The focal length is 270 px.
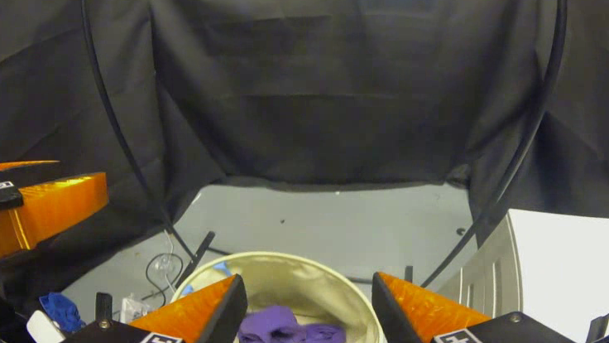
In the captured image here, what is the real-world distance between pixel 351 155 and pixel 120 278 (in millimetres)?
1275

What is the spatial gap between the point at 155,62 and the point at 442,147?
53.54 inches

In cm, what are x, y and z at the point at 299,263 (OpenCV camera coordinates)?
(-1.0, 23.2, 56.0)

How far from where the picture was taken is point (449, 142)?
1079mm

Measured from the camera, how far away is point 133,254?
1031 millimetres

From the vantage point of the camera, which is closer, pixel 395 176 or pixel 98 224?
pixel 98 224

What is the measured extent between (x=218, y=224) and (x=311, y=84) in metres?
0.838

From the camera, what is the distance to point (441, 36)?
2.458ft

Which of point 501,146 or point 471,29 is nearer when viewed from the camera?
point 471,29

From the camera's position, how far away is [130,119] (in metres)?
0.930

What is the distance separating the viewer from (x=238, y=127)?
114.0cm

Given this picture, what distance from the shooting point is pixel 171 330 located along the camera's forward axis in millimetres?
85

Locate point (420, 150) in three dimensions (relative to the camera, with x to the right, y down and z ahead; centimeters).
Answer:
(53.2, -10.5, 112.9)

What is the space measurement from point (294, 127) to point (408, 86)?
0.506m

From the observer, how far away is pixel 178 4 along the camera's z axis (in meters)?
0.750

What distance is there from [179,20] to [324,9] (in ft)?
1.862

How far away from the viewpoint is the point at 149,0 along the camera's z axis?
0.741 m

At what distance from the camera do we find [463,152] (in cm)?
111.8

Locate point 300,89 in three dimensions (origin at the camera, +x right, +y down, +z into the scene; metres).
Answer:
(-0.015, -0.359, 0.976)

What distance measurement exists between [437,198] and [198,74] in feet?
4.216

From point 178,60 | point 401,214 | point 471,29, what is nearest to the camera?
point 471,29

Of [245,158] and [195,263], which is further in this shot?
[245,158]

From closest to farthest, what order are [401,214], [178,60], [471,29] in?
[471,29], [178,60], [401,214]
